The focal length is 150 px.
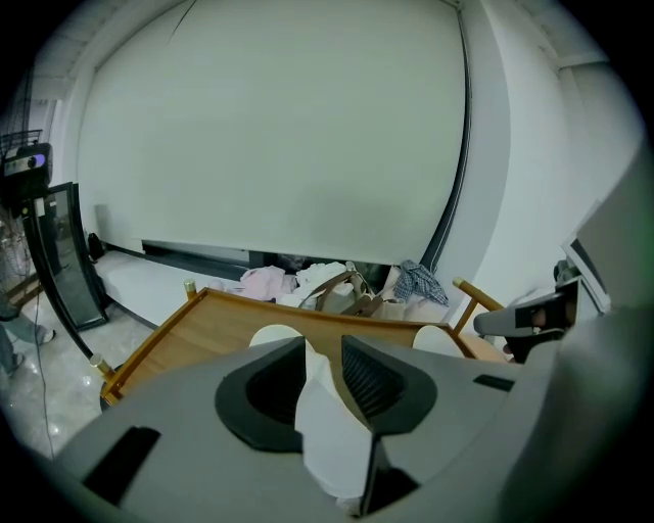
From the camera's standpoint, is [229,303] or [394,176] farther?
[394,176]

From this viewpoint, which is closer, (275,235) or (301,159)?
(301,159)

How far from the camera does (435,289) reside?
0.54 meters

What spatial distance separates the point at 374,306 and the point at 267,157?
0.66m

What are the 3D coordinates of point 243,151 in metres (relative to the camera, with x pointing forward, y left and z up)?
(0.471, 0.302, 0.426)

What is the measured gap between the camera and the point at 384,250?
2.381ft

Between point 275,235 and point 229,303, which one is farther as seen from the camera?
point 275,235

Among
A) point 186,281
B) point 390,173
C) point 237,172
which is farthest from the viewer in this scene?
point 390,173

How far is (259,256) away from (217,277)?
0.33 metres

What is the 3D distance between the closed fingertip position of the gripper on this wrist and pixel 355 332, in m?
0.21

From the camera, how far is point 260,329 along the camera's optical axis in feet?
0.84

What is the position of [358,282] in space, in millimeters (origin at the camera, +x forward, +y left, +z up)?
(610, -143, -78)

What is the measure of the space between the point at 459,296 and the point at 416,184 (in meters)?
0.53

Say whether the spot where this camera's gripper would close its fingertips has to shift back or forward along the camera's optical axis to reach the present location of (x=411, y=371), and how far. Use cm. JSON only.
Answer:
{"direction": "back", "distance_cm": 6.1}

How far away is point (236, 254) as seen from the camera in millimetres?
892

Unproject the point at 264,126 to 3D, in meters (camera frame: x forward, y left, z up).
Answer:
(0.437, 0.218, 0.511)

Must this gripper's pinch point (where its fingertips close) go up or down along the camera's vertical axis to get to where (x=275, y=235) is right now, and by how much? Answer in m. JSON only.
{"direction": "up", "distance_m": 0.173}

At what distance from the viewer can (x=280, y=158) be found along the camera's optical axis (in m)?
0.50

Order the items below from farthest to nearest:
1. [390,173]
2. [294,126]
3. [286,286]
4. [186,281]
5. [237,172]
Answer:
[286,286]
[390,173]
[237,172]
[294,126]
[186,281]

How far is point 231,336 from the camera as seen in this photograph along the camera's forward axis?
0.23 m

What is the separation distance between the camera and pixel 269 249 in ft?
2.19

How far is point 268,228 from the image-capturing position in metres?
0.62

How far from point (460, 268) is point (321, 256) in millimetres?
639

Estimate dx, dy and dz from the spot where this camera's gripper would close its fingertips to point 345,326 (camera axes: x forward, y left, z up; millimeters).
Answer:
(196, -40, -79)

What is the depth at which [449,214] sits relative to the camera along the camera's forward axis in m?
0.61

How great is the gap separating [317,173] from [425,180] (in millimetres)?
484

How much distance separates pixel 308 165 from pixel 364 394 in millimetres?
640
